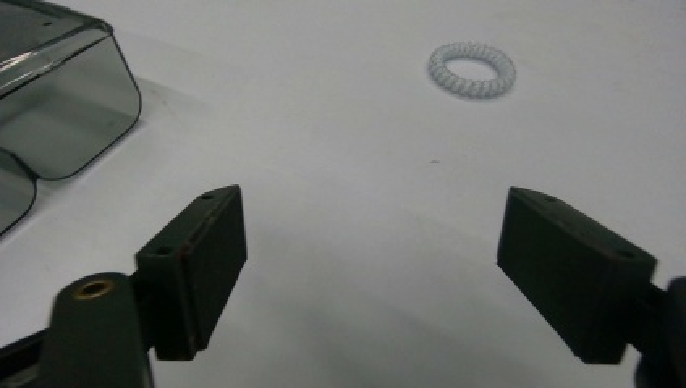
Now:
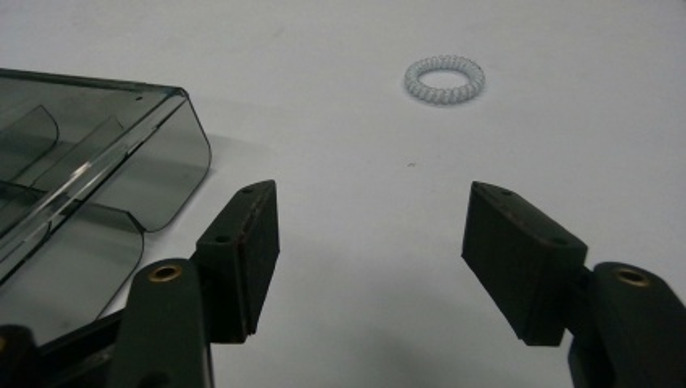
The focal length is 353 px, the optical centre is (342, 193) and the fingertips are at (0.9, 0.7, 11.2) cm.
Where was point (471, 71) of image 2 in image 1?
[501, 64]
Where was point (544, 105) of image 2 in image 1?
[577, 112]
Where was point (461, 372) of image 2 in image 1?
out of view
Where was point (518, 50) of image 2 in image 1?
[549, 48]
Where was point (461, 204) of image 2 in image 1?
[494, 208]
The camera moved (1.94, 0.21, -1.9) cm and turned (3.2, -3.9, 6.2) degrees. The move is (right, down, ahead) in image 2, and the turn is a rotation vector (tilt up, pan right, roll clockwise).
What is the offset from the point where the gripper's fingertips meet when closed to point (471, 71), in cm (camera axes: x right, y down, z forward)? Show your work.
Same point in image 1: (501, 64)
Lens distortion: small
Corrected for the turn = (501, 64) rotated by (-3.2, 3.9, -6.2) degrees = (513, 64)
Disparity in x = 513 - 471 = 42 px
Pixels from centre = 513 - 342 = 171 px
Depth = (focal length × move right - pixels from centre × move ahead) / disparity = (353 × 1.94 - 171 × (-1.9)) / 42 = (684.82 - (-324.9)) / 42 = 1009.72 / 42 = 24.0 cm
Right of the camera ≈ 8.9 cm
Down from the camera ≈ -8.4 cm
From the fingertips = (right, down, depth) - fingertips = (8.9, -8.4, 24.0) - (0.9, 0.7, 11.2) = (8.0, -9.1, 12.8) cm
Would closing now pinch that exact spot? no
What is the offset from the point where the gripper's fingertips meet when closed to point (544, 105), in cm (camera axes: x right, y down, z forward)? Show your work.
Same point in image 1: (577, 112)
Lens distortion: small
Corrected for the turn = (577, 112) rotated by (-3.2, 3.9, -6.2) degrees = (600, 102)
Disparity in x = 600 - 544 = 56 px
Pixels from centre = 600 - 342 = 258 px
Depth = (focal length × move right - pixels from centre × move ahead) / disparity = (353 × 1.94 - 258 × (-1.9)) / 56 = (684.82 - (-490.2)) / 56 = 1175.02 / 56 = 21.0 cm
Right of the camera = (x - centre x) × depth / focal length = (544 - 342) × 21.0 / 353 = 12.0 cm
Down from the camera = (y - centre y) × depth / focal length = (105 - 193) × 21.0 / 353 = -5.2 cm
From the fingertips = (right, down, depth) - fingertips = (12.0, -5.2, 21.0) - (0.9, 0.7, 11.2) = (11.1, -5.9, 9.8) cm
Would closing now pinch that exact spot? no
